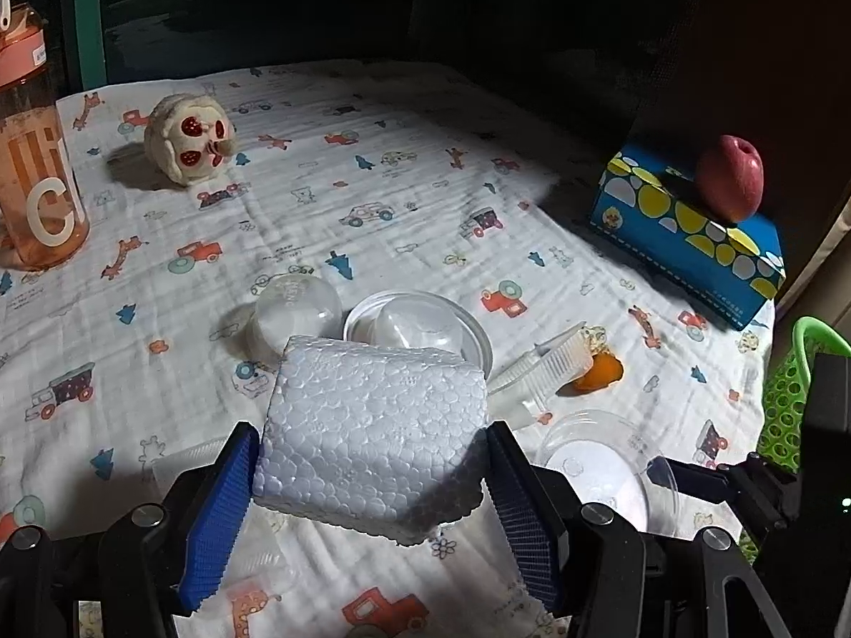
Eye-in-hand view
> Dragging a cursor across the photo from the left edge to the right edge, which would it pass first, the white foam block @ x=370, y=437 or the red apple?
The white foam block.
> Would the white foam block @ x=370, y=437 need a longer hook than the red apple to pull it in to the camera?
No.
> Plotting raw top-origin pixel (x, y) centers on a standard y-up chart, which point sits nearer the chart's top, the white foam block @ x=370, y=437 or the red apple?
The white foam block.
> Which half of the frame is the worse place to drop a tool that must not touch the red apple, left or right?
Right.
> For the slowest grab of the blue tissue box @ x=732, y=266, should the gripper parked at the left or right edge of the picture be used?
Left.
